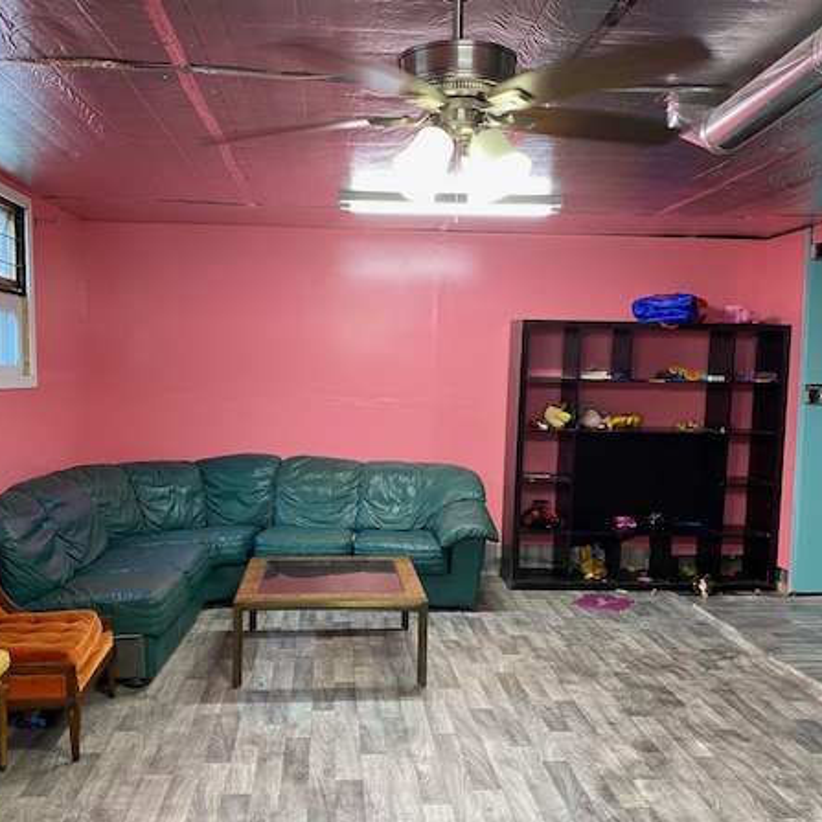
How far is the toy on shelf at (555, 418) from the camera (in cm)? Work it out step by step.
Opposite edges: (531, 422), (574, 419)
Physical span ≈ 30.0 cm
Apparent span = √((574 − 531)² + (422 − 419)²) = 43 px
Focal length ≈ 770 px
Distance = focal length × physical span ÷ apparent span = 770 × 30.0 ÷ 43 = 537.2 cm
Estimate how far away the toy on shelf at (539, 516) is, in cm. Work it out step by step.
Opposite edges: (521, 518), (562, 518)
Physical span ≈ 30.0 cm
Apparent span = 562 − 521 = 41 px
Distance = focal length × physical span ÷ apparent span = 770 × 30.0 ÷ 41 = 563.4 cm
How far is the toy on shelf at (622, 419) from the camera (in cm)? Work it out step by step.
Opposite edges: (601, 424), (643, 419)
Physical span ≈ 29.9 cm
Apparent span = √((643 − 601)² + (424 − 419)²) = 42 px
Distance = focal length × physical span ÷ apparent span = 770 × 29.9 ÷ 42 = 548.2 cm
